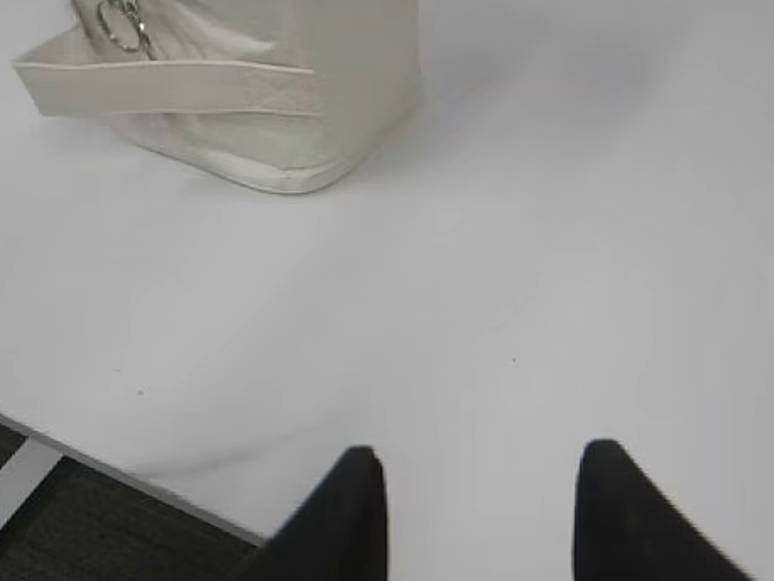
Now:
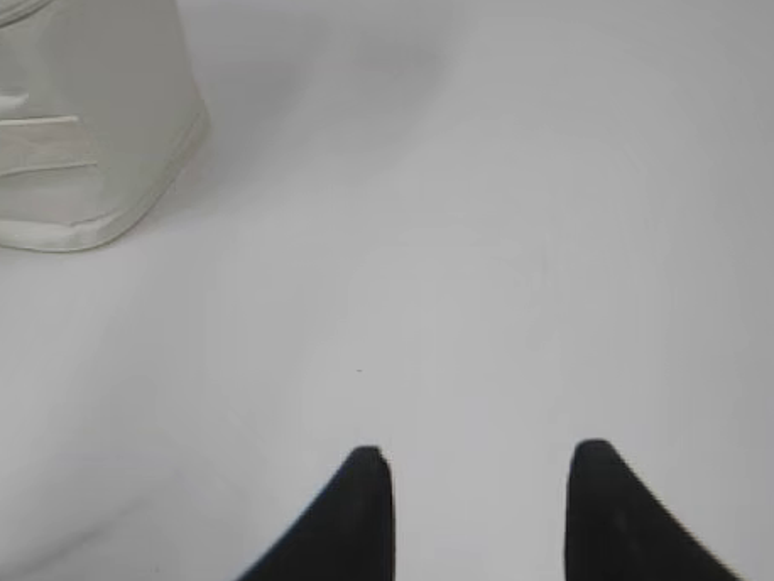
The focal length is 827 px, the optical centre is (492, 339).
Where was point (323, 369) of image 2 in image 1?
[479, 350]
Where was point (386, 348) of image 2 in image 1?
[542, 344]
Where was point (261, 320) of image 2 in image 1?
[431, 292]
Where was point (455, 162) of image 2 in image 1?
[648, 177]
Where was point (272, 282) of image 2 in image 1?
[449, 259]
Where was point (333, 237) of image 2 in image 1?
[514, 227]
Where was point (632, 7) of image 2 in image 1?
out of view
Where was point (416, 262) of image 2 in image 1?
[589, 267]
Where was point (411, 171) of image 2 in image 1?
[602, 177]
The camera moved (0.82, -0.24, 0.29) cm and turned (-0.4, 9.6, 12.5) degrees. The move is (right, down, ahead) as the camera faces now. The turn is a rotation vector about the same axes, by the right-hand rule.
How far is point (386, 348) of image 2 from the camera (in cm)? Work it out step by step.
Same point in image 1: (542, 344)
Lens distortion: small
Corrected for the turn = (542, 344) rotated by (0.4, -9.6, -12.5) degrees = (403, 342)
Parallax in x = 403 − 386 = 17 px
Pixels from centre = 403 − 492 = -89 px
Depth = (focal length × move right − pixels from centre × move ahead) / parallax = (827 × 0.82 − (-89) × 0.29) / 17 = (678.14 − (-25.81)) / 17 = 703.95 / 17 = 41.4 cm
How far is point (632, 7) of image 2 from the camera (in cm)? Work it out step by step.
Same point in image 1: out of view, so can't triangulate
Estimated depth ≈ 57.9 cm
